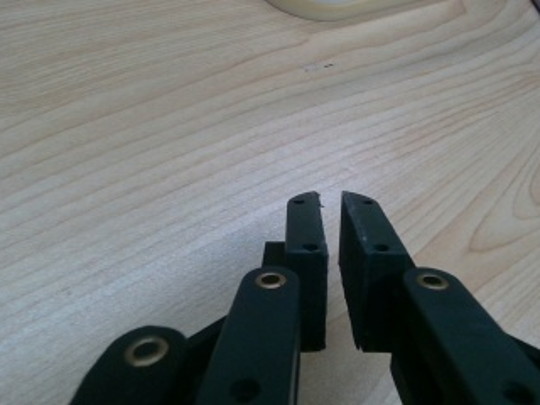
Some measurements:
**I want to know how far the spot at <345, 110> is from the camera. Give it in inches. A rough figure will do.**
7 inches

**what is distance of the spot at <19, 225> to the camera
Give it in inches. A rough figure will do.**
5 inches

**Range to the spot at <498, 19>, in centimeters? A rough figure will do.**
24 centimeters

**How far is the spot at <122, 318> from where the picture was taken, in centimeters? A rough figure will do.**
11 centimeters

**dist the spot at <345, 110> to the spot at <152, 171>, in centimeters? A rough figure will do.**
9 centimeters

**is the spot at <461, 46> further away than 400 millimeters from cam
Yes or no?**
No

